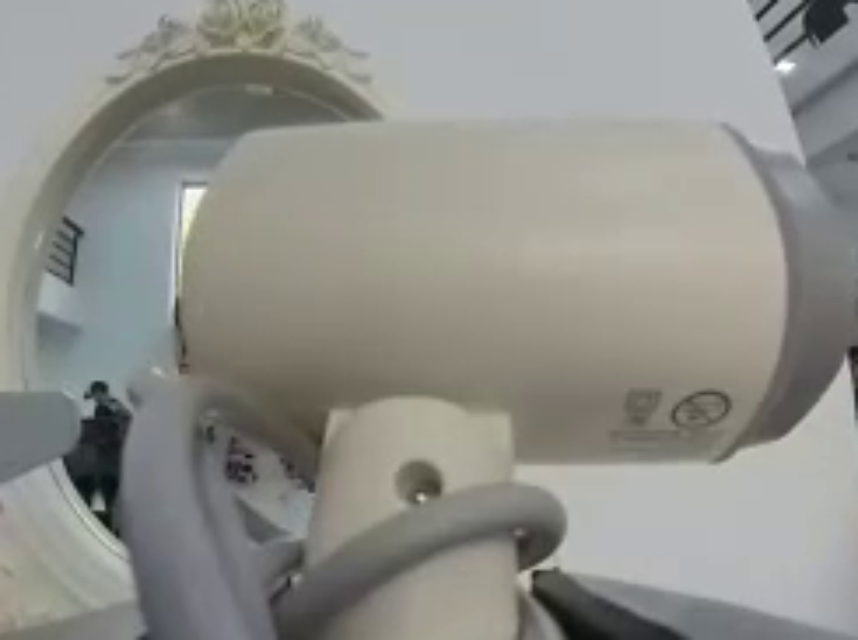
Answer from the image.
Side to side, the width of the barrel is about seven centimetres.
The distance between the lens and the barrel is nine centimetres.
